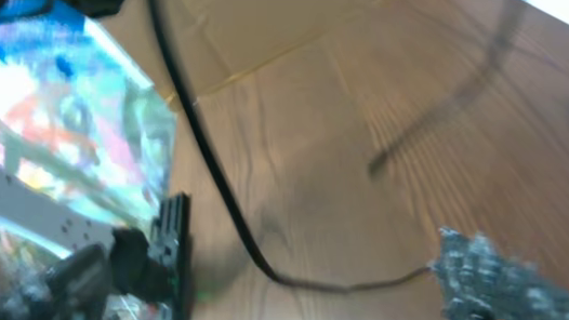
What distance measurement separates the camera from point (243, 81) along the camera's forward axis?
939mm

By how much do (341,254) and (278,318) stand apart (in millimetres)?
124

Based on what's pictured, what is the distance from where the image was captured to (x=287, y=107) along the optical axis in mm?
779

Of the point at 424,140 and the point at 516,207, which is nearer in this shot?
the point at 516,207

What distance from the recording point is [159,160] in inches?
44.98

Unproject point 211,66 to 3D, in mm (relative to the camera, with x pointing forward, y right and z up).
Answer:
(938, -199, 255)

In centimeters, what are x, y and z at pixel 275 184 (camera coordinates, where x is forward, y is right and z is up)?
(65.0, -1.8, -4.4)

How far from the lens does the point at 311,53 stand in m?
0.872

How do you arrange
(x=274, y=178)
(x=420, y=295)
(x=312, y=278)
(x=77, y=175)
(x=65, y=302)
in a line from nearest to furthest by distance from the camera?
(x=65, y=302)
(x=420, y=295)
(x=312, y=278)
(x=274, y=178)
(x=77, y=175)

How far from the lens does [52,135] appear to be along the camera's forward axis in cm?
102.2

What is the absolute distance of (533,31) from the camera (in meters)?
0.601

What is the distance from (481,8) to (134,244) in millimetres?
764

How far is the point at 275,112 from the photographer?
2.582 ft

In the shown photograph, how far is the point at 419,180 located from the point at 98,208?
3.627ft

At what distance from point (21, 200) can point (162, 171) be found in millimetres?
760

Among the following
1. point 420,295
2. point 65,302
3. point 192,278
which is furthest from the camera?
point 192,278

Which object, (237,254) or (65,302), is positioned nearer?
(65,302)

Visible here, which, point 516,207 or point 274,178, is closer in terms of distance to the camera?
point 516,207

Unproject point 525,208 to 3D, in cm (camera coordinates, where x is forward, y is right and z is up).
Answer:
(44.0, 29.0, -5.8)

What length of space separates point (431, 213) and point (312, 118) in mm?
314

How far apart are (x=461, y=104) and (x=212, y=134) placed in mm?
536

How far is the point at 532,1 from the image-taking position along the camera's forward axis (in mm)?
630

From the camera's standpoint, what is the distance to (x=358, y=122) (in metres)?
0.652
